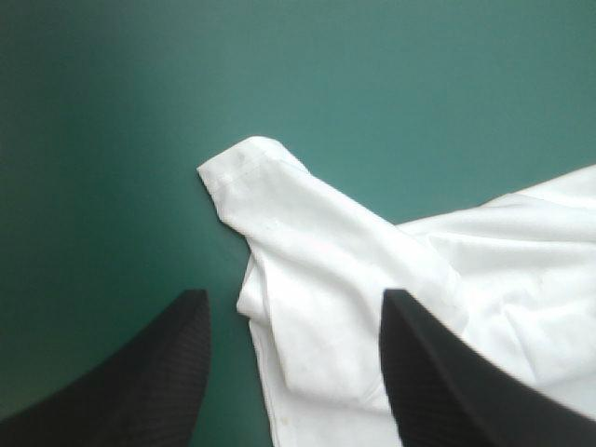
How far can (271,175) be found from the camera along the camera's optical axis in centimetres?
31.1

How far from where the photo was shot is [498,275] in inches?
13.07

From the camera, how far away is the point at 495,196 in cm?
34.5

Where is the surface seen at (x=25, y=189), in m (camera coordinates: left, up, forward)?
(0.170, 0.007, 0.294)

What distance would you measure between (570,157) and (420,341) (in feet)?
1.10

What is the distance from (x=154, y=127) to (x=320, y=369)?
0.20 metres

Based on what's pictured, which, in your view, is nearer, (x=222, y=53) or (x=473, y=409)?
(x=473, y=409)

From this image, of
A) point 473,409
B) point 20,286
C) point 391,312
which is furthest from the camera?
point 20,286

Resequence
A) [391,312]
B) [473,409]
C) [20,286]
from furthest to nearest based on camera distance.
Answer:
[20,286], [391,312], [473,409]

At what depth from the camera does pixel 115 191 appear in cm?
30.3

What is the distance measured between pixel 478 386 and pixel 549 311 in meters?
0.30

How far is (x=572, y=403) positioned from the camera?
32.1 cm

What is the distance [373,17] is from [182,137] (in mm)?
175

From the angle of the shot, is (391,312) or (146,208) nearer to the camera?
(391,312)

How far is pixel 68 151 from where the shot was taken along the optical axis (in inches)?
11.94

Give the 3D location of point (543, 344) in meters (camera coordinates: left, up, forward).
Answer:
(-0.175, -0.101, 0.326)

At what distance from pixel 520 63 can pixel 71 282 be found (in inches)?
14.42

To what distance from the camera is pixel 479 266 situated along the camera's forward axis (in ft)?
1.09

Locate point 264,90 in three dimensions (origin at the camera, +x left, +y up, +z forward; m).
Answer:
(0.022, 0.080, 0.334)

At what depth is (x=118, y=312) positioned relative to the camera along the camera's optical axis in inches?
11.37

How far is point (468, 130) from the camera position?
353 mm

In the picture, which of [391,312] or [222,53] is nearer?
[391,312]
